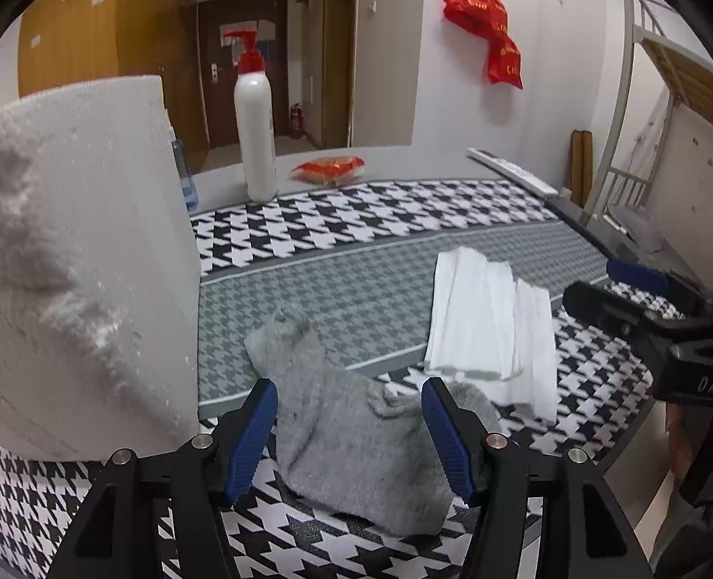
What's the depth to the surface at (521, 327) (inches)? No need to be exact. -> 7 in
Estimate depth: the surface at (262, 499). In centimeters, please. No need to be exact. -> 11 cm
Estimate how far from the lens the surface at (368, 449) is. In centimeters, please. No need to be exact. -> 12 cm
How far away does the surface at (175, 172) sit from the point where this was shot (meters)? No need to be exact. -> 0.17 m
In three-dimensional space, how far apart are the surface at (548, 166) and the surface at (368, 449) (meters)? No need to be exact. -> 2.20 m
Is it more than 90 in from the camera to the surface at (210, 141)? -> yes
